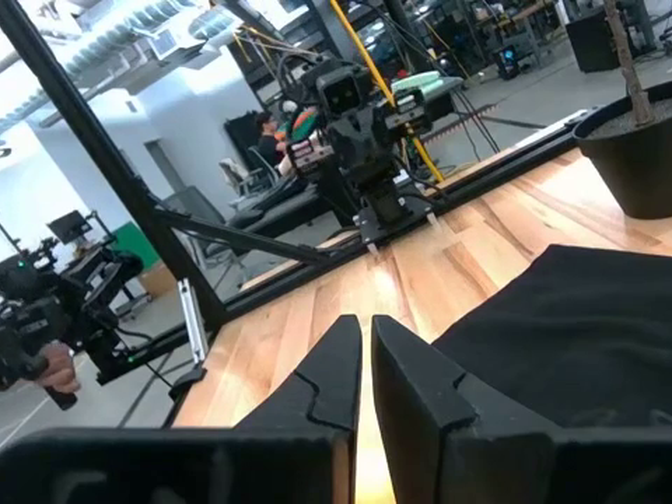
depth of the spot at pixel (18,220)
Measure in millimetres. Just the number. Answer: 4627
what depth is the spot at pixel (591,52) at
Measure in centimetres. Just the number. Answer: 422.7
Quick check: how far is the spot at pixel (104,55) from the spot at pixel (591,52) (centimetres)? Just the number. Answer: 477.7
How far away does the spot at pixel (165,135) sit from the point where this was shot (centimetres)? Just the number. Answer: 503.3
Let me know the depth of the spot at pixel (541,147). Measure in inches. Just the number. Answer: 30.0
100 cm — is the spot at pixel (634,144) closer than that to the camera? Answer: yes
